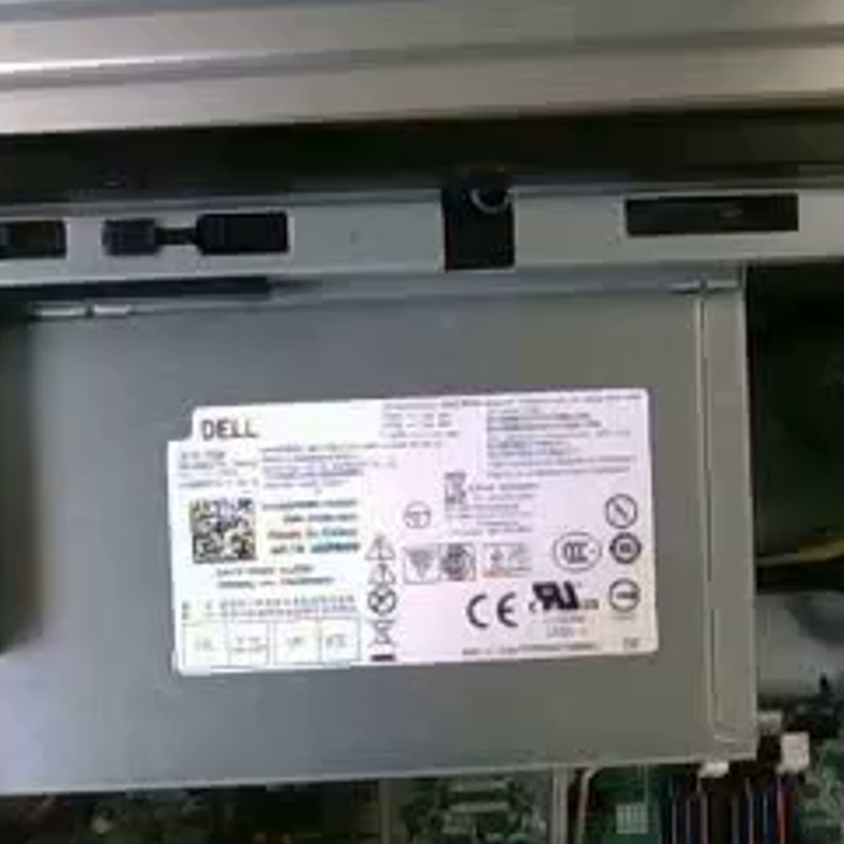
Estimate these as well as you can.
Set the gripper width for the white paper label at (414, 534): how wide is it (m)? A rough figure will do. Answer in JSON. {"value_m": 0.04}
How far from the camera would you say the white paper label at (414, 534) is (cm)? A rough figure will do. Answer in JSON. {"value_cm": 22}
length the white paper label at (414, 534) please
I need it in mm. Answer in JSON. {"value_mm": 78}
